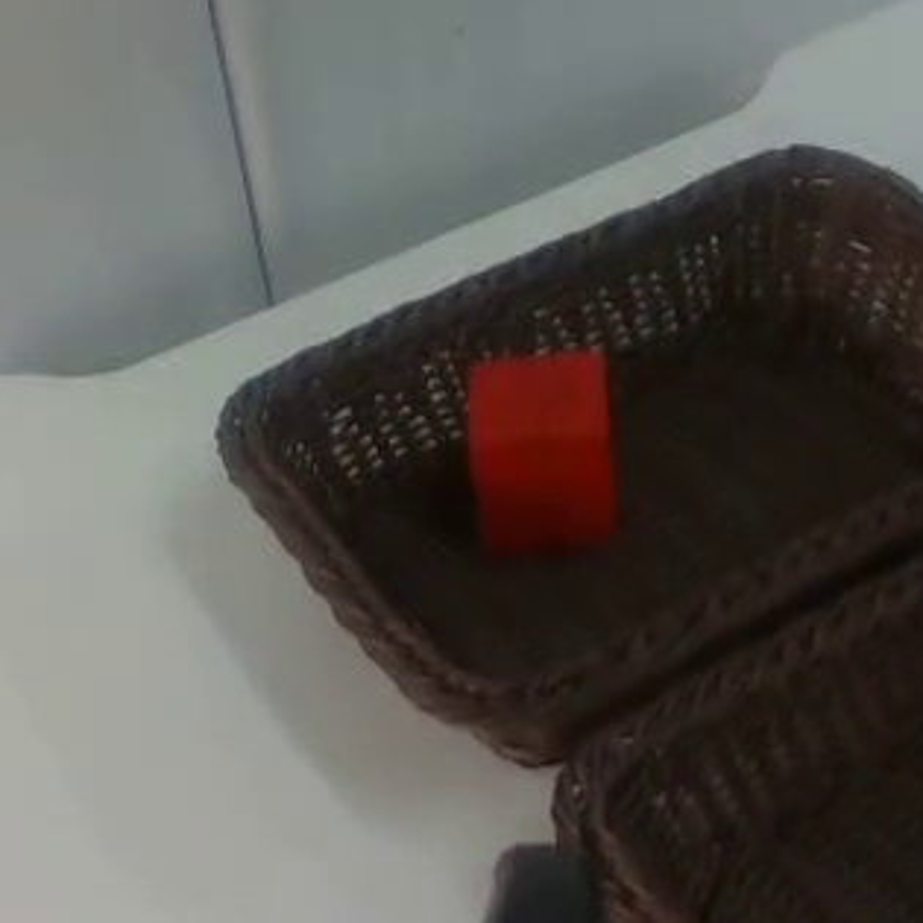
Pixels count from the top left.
Q: Measure the width of the red cube from the image. (Unit: centimetres) No need to be exact.
A: 5 centimetres.
Q: What is the depth value of the red cube, in centimetres? No need to be exact.
A: 62 centimetres.
